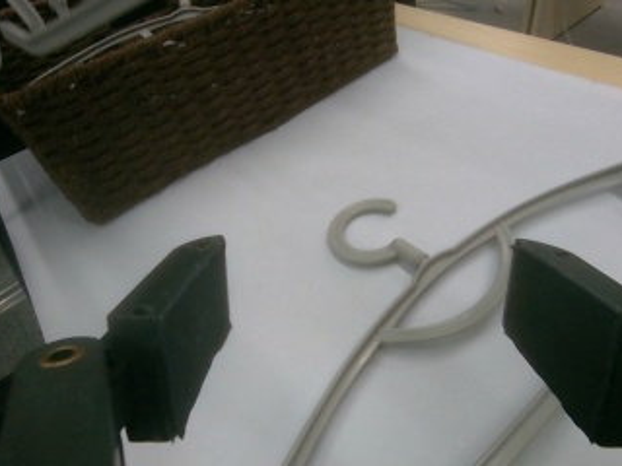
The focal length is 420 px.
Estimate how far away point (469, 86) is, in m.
0.42
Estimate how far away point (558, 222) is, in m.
0.29
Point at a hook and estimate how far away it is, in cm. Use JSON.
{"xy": [401, 253], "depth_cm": 28.2}
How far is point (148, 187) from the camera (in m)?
0.37
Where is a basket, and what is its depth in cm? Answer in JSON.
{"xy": [129, 119], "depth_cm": 33.6}
